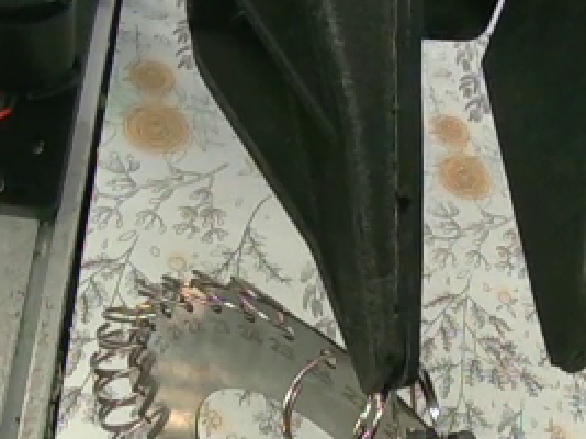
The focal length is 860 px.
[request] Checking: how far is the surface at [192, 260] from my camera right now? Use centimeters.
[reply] 50.0 cm.
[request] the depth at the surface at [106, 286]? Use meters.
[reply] 0.480 m.
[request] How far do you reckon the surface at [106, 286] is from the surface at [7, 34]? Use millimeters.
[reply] 138 mm.
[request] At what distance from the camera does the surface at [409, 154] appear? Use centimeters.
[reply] 12.2 cm.
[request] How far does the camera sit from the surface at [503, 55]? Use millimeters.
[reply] 163 mm.
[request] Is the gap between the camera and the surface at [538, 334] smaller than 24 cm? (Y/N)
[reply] N.
